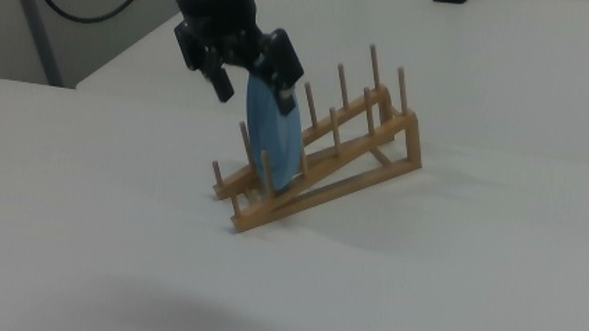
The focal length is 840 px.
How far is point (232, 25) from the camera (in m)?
0.851
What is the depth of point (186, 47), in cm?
93.6
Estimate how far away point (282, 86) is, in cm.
88.6
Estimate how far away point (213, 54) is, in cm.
90.4
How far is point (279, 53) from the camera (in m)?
0.862
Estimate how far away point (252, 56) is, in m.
0.884
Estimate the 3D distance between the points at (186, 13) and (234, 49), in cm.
6.3
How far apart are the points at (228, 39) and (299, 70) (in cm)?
8.1
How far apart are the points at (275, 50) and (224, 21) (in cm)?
5.9
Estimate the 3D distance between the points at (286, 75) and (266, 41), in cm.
4.3
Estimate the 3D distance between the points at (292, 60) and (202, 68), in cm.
12.6
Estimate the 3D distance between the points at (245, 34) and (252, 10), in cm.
2.5
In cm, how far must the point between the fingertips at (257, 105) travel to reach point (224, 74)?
5.4
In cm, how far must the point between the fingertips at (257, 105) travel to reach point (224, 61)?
6.8
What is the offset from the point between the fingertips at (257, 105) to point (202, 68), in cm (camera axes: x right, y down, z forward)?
-6.2, -4.0, -0.9
